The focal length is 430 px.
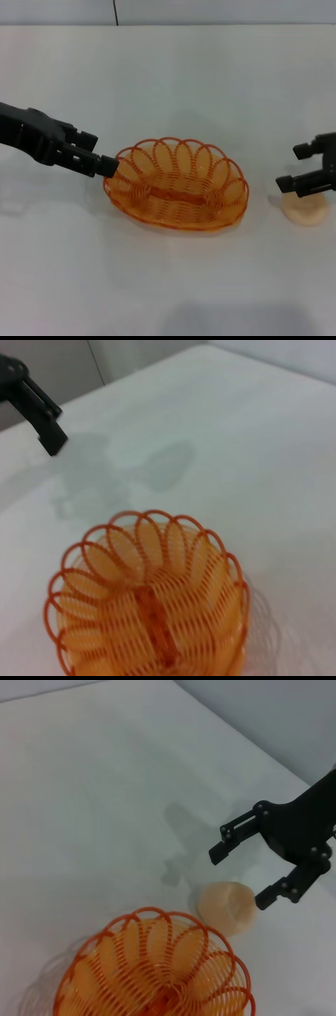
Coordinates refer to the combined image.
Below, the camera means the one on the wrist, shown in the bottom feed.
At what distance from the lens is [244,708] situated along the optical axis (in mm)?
854

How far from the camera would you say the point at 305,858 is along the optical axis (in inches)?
14.82

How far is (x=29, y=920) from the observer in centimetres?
35.0

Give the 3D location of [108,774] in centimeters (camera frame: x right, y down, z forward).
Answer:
(-7.7, -9.6, 55.2)

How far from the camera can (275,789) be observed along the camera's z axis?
774mm

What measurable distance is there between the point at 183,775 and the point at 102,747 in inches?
5.21

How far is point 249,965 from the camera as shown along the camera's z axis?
446 mm

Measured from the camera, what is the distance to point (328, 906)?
23.53 inches

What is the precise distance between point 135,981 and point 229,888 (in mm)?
161

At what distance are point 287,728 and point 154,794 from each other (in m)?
0.38

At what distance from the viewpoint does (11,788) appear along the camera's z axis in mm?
445

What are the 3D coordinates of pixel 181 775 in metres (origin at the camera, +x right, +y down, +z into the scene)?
(0.020, -0.109, 0.644)

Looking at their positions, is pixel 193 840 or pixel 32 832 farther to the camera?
pixel 193 840

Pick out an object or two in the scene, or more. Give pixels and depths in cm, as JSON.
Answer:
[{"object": "pastry", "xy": [227, 904], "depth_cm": 44.3}]

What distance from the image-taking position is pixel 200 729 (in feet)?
2.61

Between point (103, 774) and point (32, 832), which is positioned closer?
point (32, 832)

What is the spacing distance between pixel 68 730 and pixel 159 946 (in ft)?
1.14
